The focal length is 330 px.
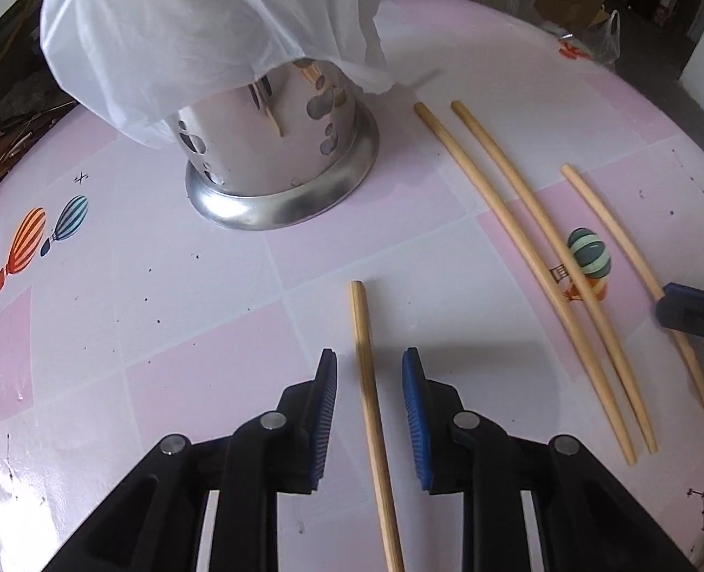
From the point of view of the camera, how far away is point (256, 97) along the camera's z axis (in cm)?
10.5

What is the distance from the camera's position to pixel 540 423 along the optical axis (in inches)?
4.65

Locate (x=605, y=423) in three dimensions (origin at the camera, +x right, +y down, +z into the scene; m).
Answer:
(0.117, 0.066, 0.112)

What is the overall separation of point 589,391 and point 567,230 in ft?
0.283

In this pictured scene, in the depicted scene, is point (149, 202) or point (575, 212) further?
point (149, 202)

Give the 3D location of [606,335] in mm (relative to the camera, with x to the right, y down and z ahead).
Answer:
(123, 25, 125)

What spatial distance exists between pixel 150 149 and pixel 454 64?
0.242 meters

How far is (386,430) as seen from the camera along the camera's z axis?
0.125 m

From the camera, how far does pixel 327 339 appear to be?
14.1cm

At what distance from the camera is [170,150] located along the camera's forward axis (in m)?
0.195

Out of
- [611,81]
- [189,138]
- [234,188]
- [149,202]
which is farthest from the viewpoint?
[611,81]

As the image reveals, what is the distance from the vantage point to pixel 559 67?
0.213 metres

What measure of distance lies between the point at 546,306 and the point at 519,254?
2.9 centimetres

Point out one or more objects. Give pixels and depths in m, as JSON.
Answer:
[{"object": "round wooden chopstick", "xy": [369, 366], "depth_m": 0.132}]

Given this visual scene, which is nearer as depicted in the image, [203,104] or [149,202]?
[203,104]

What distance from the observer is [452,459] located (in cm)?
6.9

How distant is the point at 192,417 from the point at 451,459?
0.116m

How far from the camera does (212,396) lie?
13.4 cm
